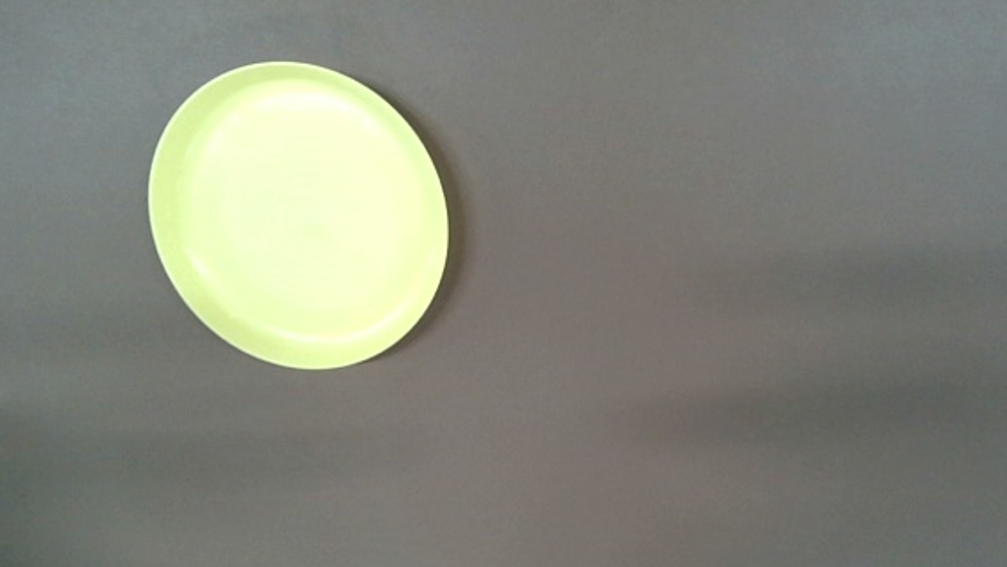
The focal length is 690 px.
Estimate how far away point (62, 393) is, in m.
0.478
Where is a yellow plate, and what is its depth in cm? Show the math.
Position in the image: (297, 202)
Edge pixels: (185, 102), (411, 328)
Span in the image = √((411 − 185)² + (328 − 102)²) = 320 px
Actual span ≈ 18.7 cm
Distance = focal length × actual span ÷ span in the image = 690 × 18.7 ÷ 320 = 40.3 cm
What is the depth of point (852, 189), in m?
0.416
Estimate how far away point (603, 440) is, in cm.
47.6
